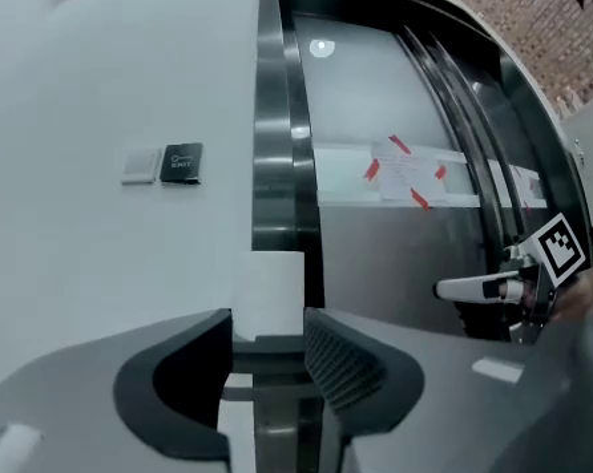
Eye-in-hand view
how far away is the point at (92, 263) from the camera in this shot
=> 30.7 cm.
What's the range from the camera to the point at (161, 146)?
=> 36.0 cm.
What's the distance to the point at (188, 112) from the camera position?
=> 37.9 cm.
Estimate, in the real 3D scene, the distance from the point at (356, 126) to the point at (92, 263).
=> 88.1 cm.
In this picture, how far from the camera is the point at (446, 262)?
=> 62.7 cm.
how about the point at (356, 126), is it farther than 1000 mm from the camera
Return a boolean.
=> False
